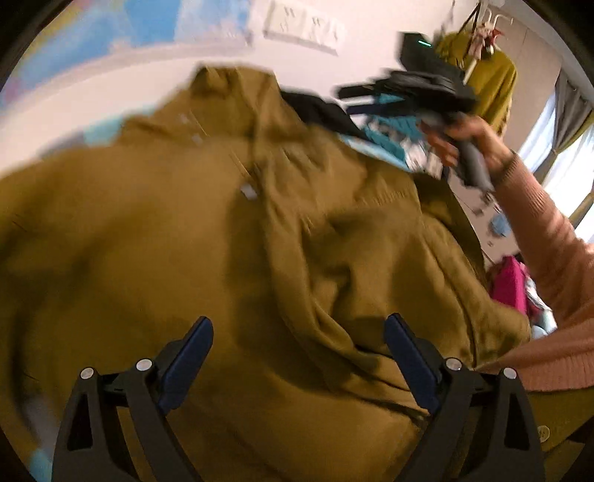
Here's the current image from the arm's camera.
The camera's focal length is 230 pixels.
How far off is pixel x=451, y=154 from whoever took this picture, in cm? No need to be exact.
20 centimetres.

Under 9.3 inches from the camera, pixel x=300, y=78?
no

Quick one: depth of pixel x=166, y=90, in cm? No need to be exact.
I'd say 26 centimetres.

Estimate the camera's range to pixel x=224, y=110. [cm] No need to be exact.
That's 27 centimetres.

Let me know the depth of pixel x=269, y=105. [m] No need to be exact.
0.28 metres, roughly.

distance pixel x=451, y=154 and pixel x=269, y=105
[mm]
It comes to 252 millimetres.

